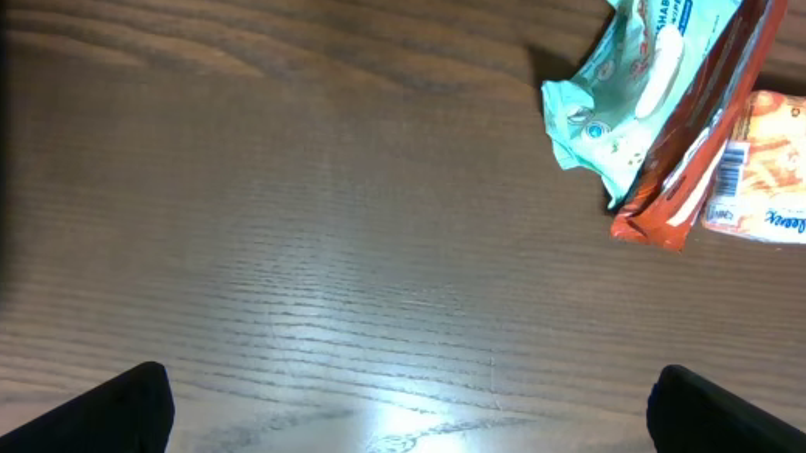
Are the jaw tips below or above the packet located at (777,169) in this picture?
In the picture, the jaw tips are below the packet located at (777,169).
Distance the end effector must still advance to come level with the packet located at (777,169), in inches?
Still 6.5 inches.
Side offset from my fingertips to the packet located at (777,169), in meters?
Should be 0.187 meters to the right.
